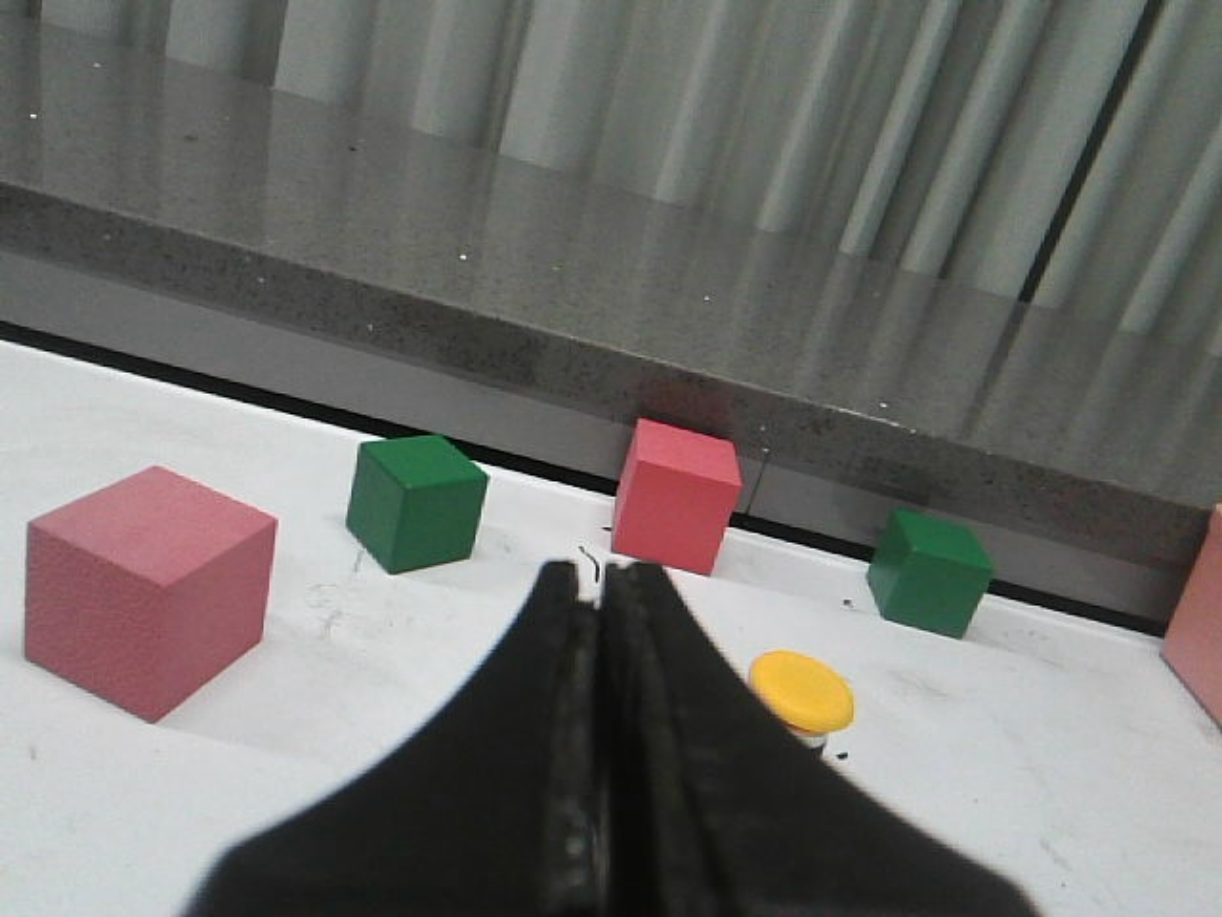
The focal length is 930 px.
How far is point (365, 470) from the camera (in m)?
0.461
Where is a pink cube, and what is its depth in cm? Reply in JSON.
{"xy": [146, 591], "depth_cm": 31.7}
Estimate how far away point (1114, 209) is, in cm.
114.7
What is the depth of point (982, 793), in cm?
42.3
